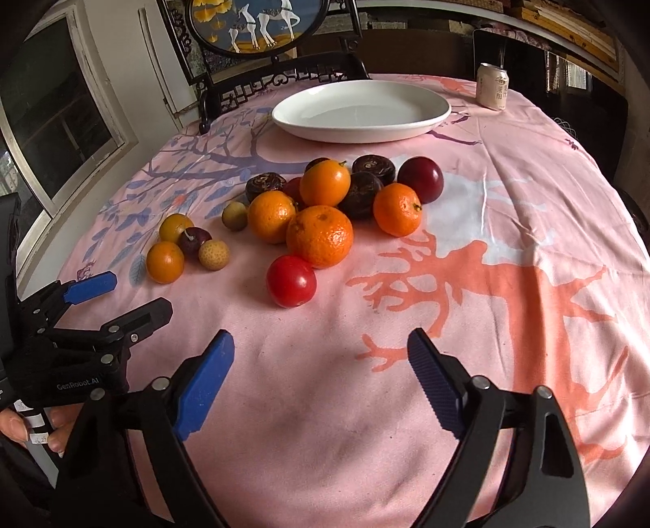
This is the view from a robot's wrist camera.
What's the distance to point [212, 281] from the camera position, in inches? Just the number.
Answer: 7.3
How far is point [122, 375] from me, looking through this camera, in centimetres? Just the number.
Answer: 7.9
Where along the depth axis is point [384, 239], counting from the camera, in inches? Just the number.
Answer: 7.1
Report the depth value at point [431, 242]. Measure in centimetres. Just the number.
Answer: 17.0
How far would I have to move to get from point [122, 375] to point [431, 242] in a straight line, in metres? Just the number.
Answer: 0.205
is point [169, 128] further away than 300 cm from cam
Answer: no
